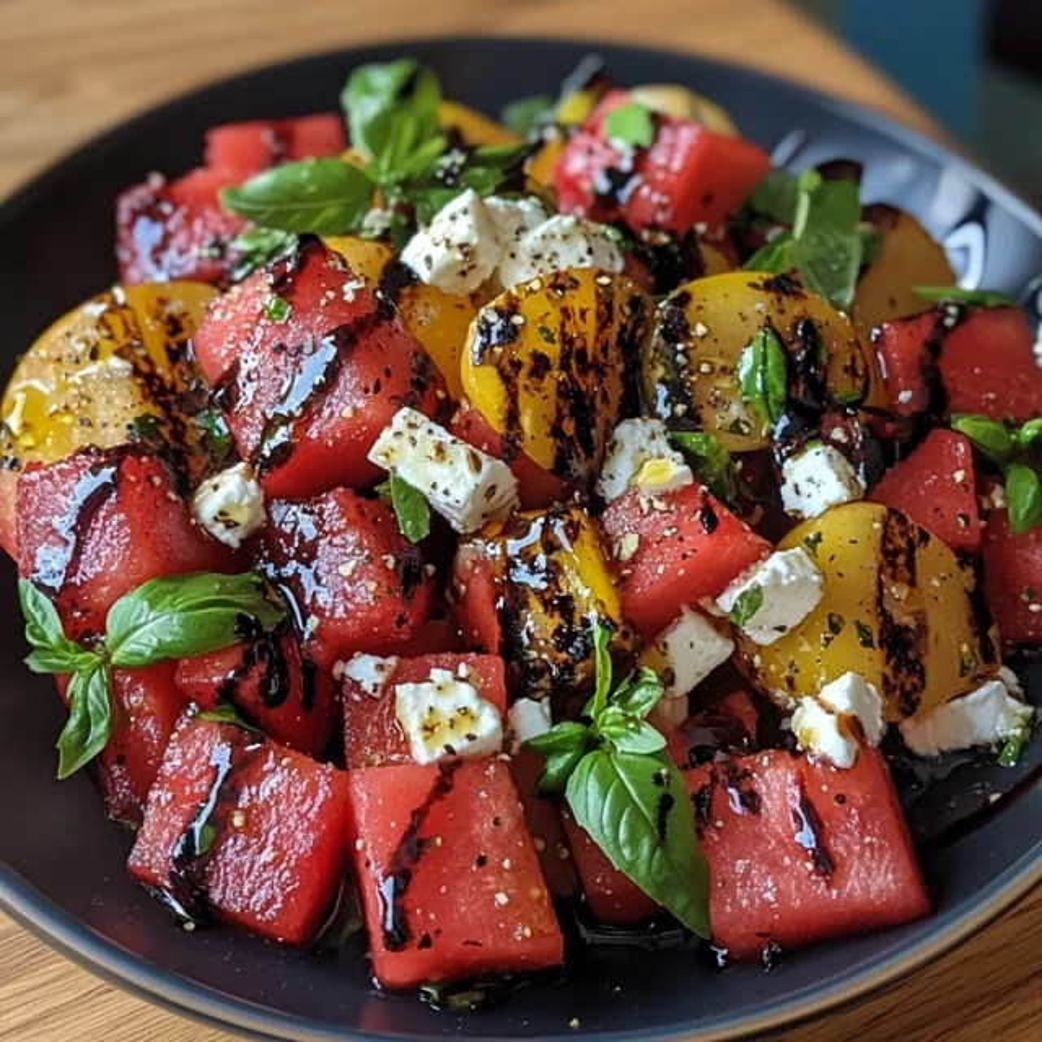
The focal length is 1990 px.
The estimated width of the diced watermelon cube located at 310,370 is 31 millimetres.
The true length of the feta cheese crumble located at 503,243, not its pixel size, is 33 millimetres.
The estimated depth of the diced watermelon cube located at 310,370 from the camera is 303 millimetres.
